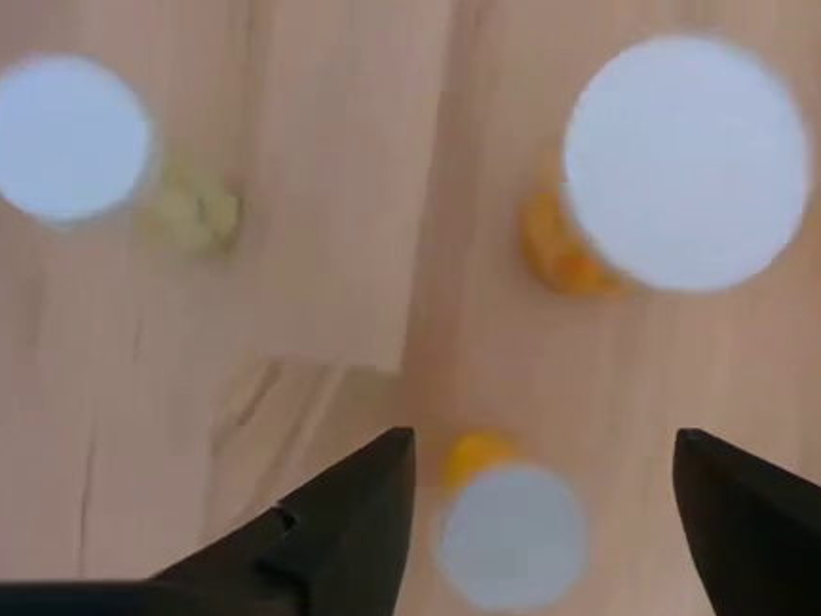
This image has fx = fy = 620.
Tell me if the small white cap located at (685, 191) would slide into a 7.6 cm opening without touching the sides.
Yes.

